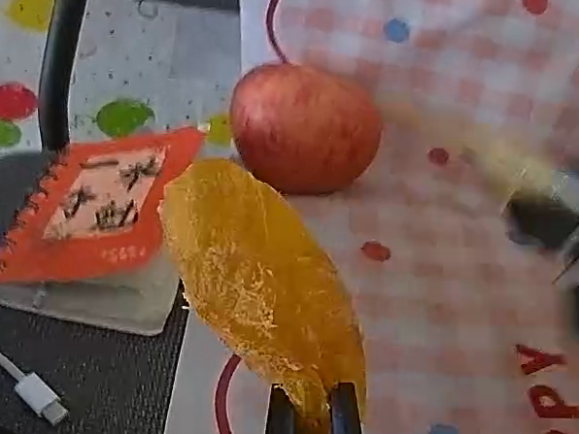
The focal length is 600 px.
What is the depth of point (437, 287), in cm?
27.0
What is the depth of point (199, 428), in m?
0.20
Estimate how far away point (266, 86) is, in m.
0.29
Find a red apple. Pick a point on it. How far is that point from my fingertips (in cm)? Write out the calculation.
Where the fingertips would meet: pixel (306, 411), depth ≈ 13.1 cm
Red apple: pixel (305, 127), depth ≈ 28.9 cm
Forward = object depth − fingertip depth = 28.9 − 13.1 = 15.8 cm
Right of the fingertips ≈ -0.1 cm
Down from the fingertips ≈ -9.8 cm
Distance = √(forward² + right² + down²) = √(15.8² + (-0.1)² + (-9.8)²) = 18.6 cm
